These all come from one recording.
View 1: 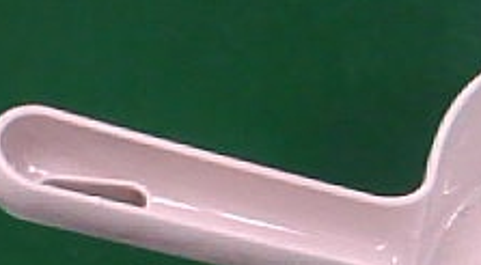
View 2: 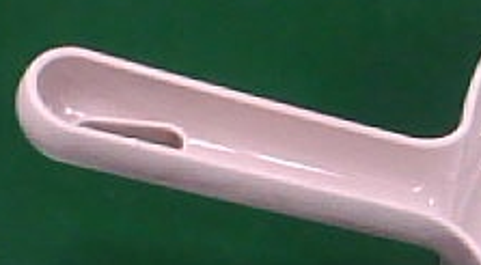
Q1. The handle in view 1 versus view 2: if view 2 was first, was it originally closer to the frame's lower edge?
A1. no

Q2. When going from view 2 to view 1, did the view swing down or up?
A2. up

